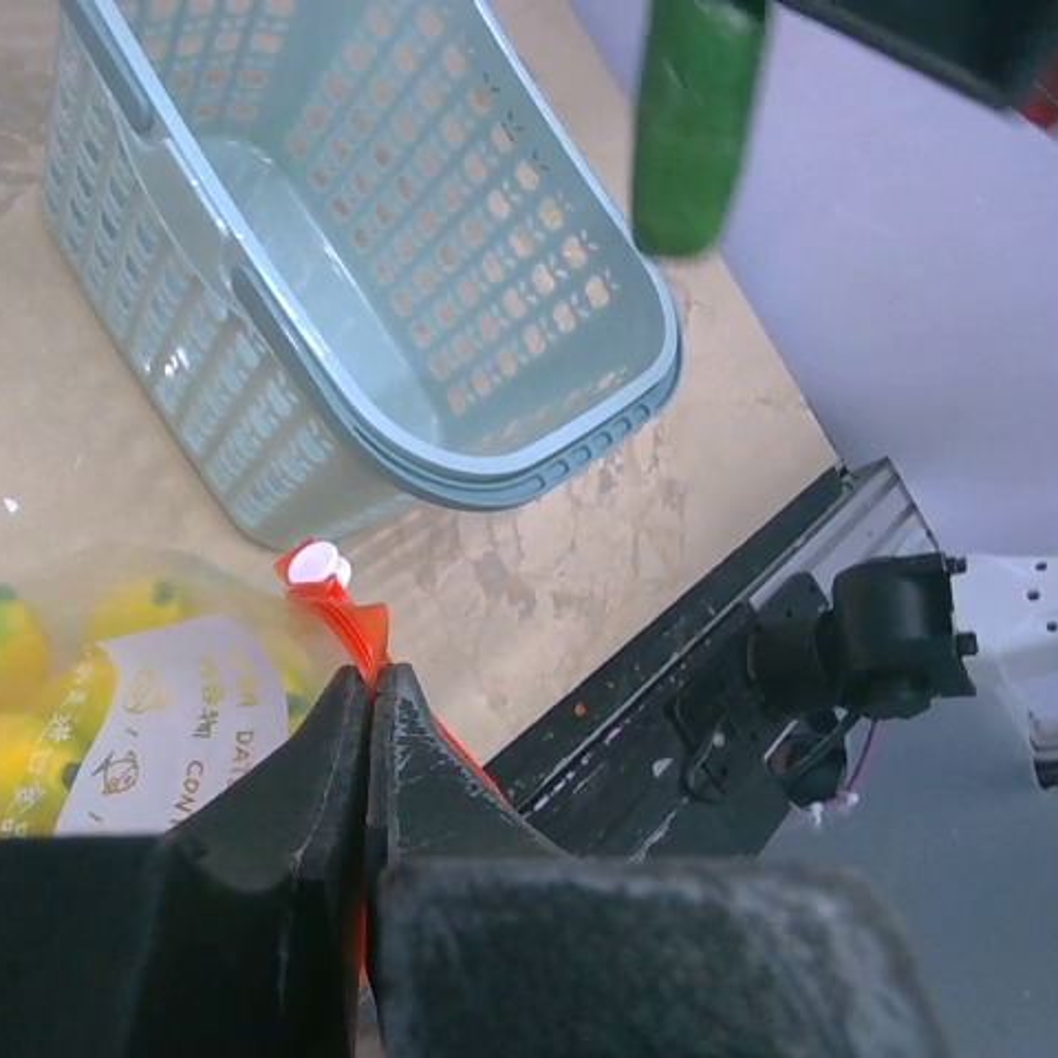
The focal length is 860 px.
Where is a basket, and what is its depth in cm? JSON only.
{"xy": [375, 296], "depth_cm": 51.2}
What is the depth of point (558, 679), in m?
0.514
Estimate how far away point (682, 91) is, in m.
0.209
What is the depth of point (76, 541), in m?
0.393
